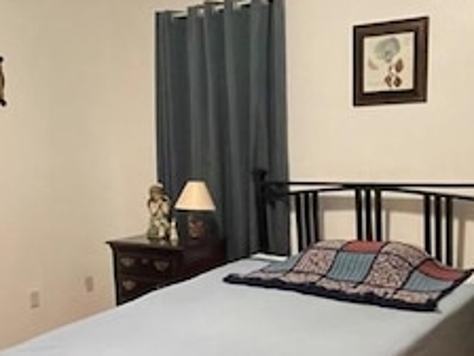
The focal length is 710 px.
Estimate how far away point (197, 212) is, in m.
4.207
